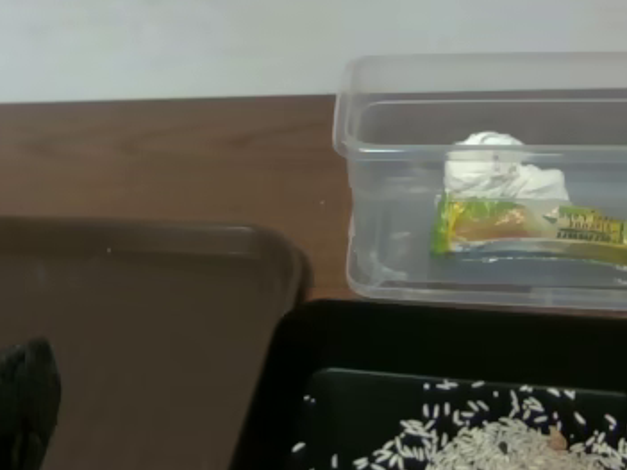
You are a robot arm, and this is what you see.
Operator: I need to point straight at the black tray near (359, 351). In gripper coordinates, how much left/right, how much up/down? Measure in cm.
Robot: Right 1 cm, down 13 cm.
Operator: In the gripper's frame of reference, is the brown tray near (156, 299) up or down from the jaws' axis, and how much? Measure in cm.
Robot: Down 15 cm.
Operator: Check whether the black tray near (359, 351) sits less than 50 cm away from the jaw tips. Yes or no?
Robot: Yes.
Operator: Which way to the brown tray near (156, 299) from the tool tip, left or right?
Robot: Left.
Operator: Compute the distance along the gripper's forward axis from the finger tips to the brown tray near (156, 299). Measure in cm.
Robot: 22 cm.
